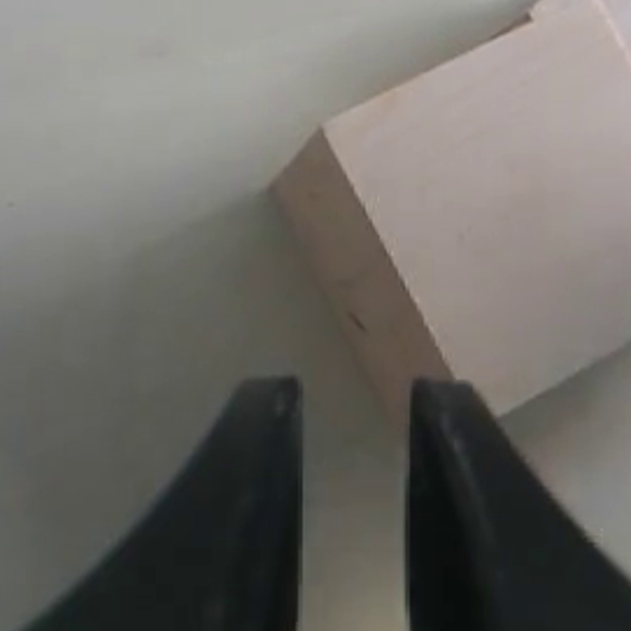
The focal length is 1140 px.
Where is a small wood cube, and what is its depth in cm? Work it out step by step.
Pixel: (504, 217)
Opposite edges: (429, 74), (582, 366)
Apparent size = √((582 - 429)² + (366 - 74)²) = 330 px
True size ≈ 7.6 cm
Distance from the camera = focal length · true size / apparent size = 1140 · 7.6 / 330 = 26.3 cm
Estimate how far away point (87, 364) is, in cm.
31.2
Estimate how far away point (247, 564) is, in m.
0.081
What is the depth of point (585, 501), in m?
0.338
